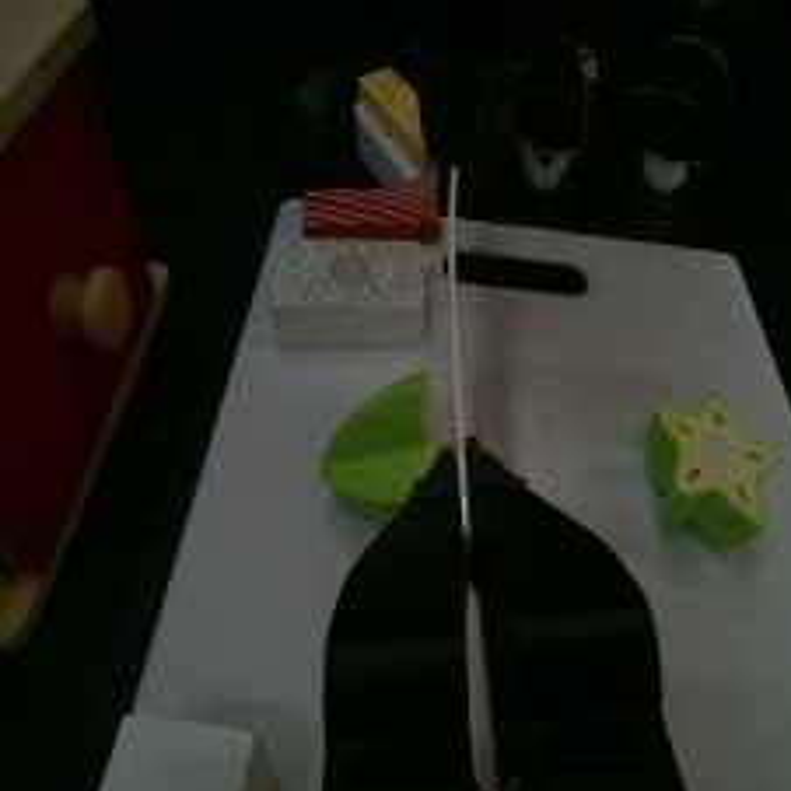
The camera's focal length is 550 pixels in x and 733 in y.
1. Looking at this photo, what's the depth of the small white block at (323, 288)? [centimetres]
27.9 centimetres
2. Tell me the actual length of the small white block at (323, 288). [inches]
3.0 inches
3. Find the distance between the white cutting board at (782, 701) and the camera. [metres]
0.212 metres
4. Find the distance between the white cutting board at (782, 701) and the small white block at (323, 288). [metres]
0.243 metres
